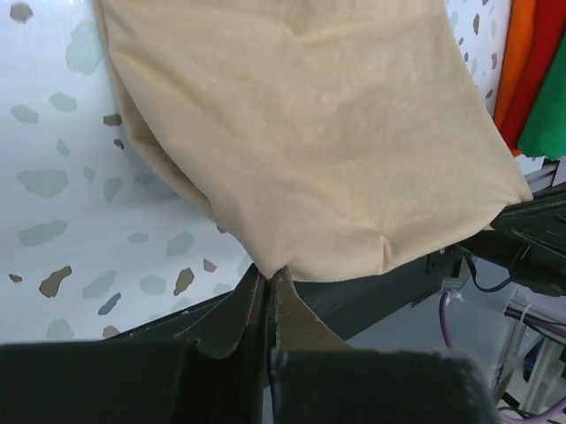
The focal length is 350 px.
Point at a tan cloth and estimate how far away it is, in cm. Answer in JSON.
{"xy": [325, 125], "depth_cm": 22.7}
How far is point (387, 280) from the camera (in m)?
0.382
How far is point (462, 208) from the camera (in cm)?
22.4
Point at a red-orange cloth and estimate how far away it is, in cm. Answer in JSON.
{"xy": [522, 21], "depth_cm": 36.6}
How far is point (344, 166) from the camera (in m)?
0.226
